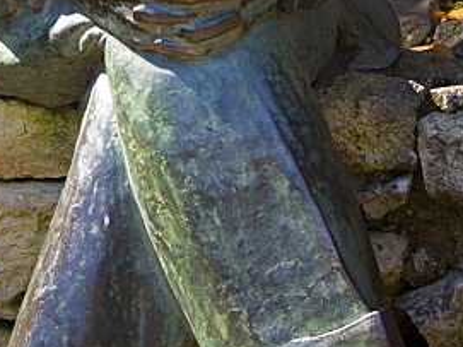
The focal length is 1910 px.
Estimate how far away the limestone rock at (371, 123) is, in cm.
310.5
